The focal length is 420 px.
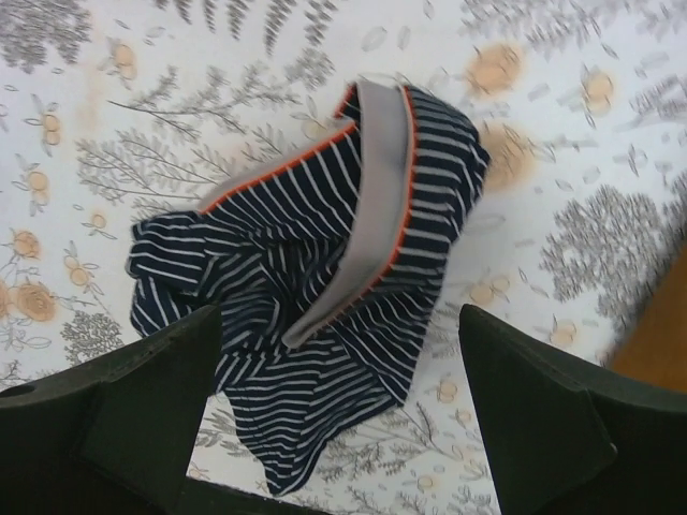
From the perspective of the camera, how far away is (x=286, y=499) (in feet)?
0.941

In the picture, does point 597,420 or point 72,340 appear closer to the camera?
point 597,420

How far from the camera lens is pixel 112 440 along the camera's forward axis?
0.080m

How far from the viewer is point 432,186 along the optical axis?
0.158m

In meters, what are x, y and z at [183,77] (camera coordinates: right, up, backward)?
(-0.081, 0.093, -0.212)

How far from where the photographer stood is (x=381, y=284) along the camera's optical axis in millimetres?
164

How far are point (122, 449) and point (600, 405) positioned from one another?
8.8 centimetres

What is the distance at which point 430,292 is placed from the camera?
0.183m

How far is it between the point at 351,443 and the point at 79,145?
23.6cm

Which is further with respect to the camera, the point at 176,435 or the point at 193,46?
the point at 193,46

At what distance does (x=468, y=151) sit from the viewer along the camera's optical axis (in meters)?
0.166

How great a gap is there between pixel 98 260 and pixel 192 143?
99 millimetres

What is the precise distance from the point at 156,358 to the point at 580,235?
19.0cm

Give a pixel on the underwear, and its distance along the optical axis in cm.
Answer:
(322, 247), 19.2 cm

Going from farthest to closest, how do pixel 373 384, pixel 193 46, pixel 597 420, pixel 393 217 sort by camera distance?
pixel 373 384 > pixel 193 46 > pixel 393 217 > pixel 597 420

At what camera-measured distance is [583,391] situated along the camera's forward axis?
76 millimetres

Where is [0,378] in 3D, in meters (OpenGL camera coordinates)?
(-0.248, -0.084, -0.301)

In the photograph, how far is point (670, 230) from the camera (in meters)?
0.192
